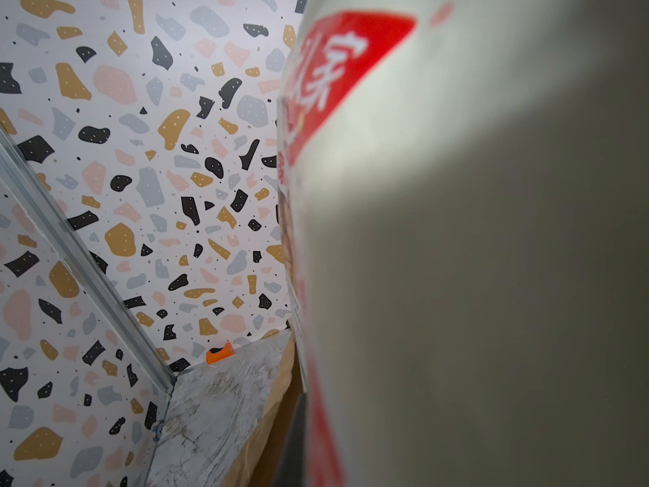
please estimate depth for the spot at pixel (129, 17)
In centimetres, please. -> Somewhere near 44.1 centimetres.
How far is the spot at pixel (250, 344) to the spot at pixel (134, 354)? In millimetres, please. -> Around 246 millimetres, point to point.
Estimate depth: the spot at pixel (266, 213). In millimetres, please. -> Roughly 600 millimetres from the viewpoint.
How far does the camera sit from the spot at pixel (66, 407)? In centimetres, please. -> Roughly 41.4 centimetres from the viewpoint.
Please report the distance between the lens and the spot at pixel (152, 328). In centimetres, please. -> I'd estimate 60.3 centimetres.
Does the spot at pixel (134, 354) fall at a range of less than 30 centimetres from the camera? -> no
